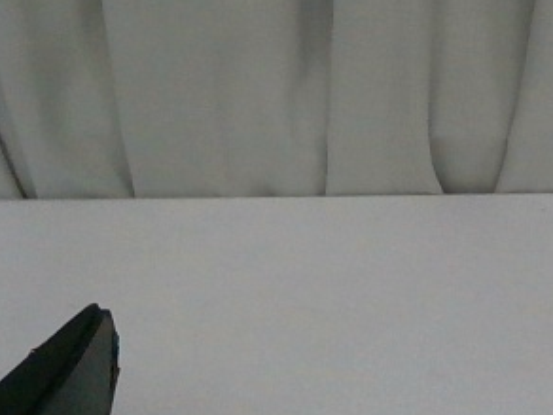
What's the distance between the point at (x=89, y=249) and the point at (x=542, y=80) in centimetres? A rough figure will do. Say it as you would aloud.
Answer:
thirty-three centimetres
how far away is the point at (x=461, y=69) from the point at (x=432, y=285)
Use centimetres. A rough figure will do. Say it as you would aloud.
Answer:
fifteen centimetres
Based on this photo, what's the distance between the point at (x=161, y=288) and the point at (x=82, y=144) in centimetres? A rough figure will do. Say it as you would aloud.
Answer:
thirteen centimetres
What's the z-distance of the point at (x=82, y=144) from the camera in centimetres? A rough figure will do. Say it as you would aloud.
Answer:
fifty-seven centimetres
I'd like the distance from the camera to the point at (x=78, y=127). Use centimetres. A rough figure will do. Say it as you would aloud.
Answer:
fifty-six centimetres
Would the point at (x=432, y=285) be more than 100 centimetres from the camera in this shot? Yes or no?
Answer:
no
